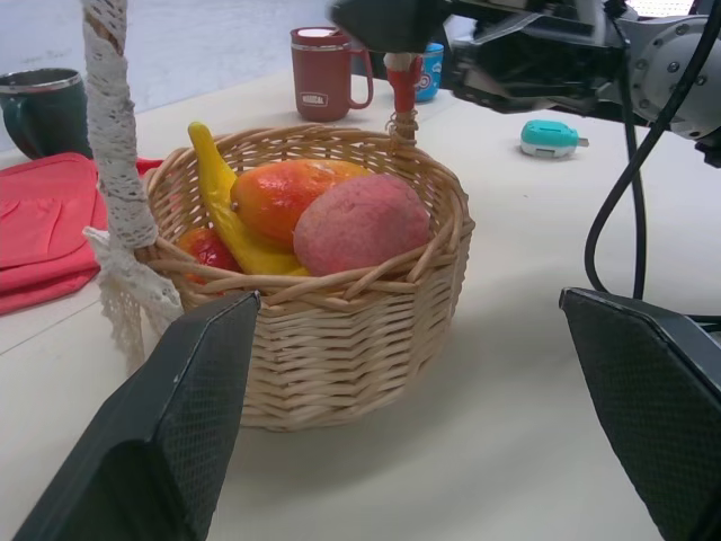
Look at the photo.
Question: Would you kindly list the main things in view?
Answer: Wicker basket, fruit, mugs, red fabric item, robot parts, cable

Question: Depth to the mango at column 283, row 195, please.
Answer: 24.2 cm

Question: Point column 124, row 289 farther than point column 696, row 425 by?
Answer: 13.3 cm

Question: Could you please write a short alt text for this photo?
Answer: A robot gripper reaches toward a wicker basket of fruit on a pale table.

Question: Point column 363, row 362 and the banana at column 225, row 209: which of them is farther from the lens?
Answer: the banana at column 225, row 209

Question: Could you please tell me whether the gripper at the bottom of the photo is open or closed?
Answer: The gripper is open, with a wide gap between its two fingers.

Question: I need to know: is the spot at column 362, row 222 over 14 cm from the camera? (yes/no)
Answer: yes

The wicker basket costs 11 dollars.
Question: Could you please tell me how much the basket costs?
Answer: 11 dollars

